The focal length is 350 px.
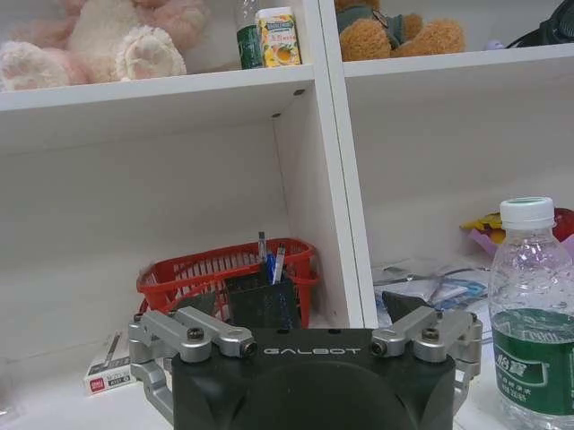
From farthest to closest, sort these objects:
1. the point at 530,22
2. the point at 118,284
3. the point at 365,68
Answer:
the point at 530,22
the point at 118,284
the point at 365,68

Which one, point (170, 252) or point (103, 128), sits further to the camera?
point (170, 252)

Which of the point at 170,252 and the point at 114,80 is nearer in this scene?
the point at 114,80

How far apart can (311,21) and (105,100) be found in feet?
0.792

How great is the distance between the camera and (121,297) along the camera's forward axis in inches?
23.24

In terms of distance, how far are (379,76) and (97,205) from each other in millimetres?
474

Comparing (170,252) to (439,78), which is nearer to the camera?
(439,78)

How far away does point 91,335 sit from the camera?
58.3 cm

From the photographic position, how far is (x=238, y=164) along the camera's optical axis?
0.620 meters

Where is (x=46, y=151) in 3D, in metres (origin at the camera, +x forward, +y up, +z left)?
(0.549, 0.104, 0.377)

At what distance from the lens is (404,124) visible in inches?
27.19

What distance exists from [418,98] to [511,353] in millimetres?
487

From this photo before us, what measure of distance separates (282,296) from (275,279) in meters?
0.043

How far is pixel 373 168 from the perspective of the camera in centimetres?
68.4

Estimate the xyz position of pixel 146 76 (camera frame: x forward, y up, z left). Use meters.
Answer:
(0.377, 0.153, 0.149)

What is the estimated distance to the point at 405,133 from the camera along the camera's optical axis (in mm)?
693

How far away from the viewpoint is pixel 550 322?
0.238m

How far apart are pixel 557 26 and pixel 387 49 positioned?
1.214ft

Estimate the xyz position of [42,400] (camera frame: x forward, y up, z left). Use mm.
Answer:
(425, -225, 296)

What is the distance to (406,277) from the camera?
524 millimetres

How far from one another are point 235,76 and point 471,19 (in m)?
0.602

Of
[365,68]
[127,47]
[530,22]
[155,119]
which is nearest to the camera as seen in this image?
[127,47]

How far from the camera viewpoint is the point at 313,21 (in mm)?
398
